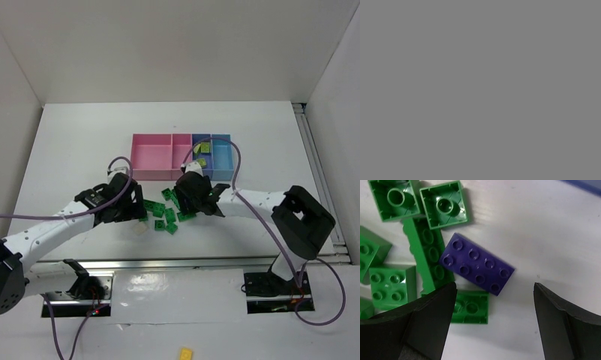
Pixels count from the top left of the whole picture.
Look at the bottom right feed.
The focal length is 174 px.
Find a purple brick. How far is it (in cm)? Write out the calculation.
Location: (475, 264)
Endpoints: (446, 247), (505, 283)
Apparent size = √((505 − 446)² + (283 − 247)²) = 69 px
Actual size ≈ 6.1 cm
Depth = focal length × actual size / apparent size = 174 × 6.1 / 69 = 15.4 cm
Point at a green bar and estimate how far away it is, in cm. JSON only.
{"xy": [427, 254], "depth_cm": 13.8}
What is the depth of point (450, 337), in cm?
18.3
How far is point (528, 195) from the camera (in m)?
0.15
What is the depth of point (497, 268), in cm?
15.2
